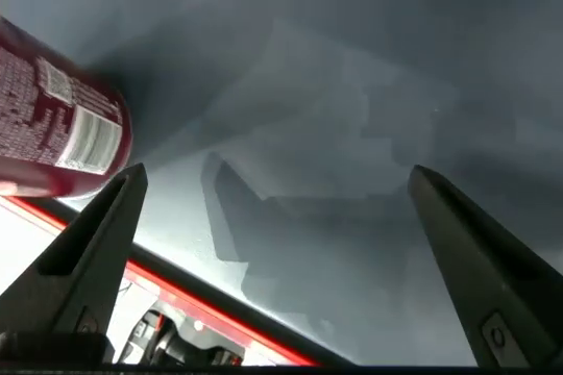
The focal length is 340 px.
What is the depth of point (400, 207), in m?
0.15
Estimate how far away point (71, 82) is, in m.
0.13
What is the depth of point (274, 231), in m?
0.16
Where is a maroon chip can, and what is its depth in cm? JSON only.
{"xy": [25, 124], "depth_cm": 10.8}
